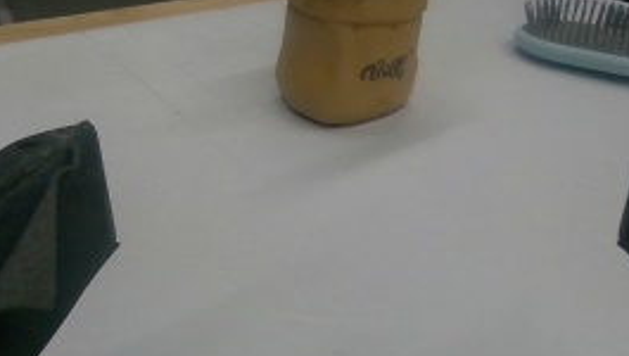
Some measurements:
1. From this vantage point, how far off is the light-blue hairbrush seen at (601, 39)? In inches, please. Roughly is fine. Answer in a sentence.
The picture puts the light-blue hairbrush seen at (601, 39) at a depth of 15 inches.
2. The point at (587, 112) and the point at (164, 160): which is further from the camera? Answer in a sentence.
Ranking the point at (587, 112) and the point at (164, 160) by depth, the farther comes out as the point at (587, 112).
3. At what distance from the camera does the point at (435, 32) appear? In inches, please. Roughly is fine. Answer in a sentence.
The distance from the camera to the point at (435, 32) is 17 inches.
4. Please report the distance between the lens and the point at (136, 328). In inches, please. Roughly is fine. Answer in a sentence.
The point at (136, 328) appears at a camera distance of 7 inches.
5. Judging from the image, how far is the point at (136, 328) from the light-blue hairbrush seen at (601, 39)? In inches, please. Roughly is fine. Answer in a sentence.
In the real scene, the point at (136, 328) and the light-blue hairbrush seen at (601, 39) are separated by 15 inches, point to point.
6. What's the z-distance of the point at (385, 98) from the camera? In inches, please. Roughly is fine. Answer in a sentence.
The point at (385, 98) sits 12 inches from the camera.
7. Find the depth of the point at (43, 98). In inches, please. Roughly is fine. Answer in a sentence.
The distance from the camera to the point at (43, 98) is 12 inches.
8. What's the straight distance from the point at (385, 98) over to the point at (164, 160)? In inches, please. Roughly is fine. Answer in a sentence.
The Euclidean distance from the point at (385, 98) to the point at (164, 160) measures 5 inches.
